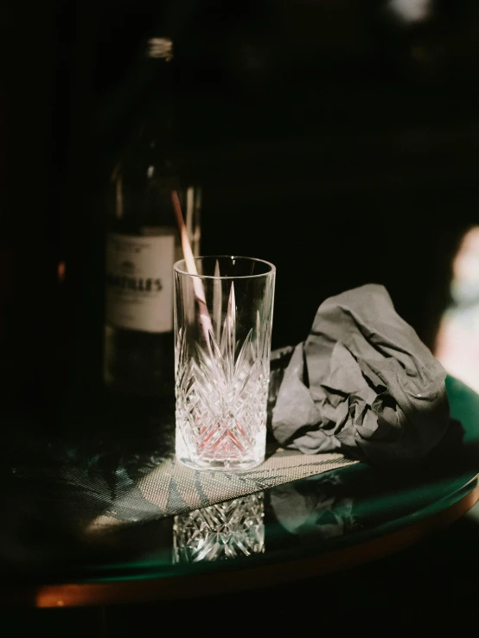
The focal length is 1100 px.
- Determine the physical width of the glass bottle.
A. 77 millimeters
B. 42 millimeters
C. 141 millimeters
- A
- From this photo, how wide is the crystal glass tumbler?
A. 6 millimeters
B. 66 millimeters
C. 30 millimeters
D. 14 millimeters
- B
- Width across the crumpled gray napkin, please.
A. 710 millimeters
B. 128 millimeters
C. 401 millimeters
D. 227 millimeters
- B
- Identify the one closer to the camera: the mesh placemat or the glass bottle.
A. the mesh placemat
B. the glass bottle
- A
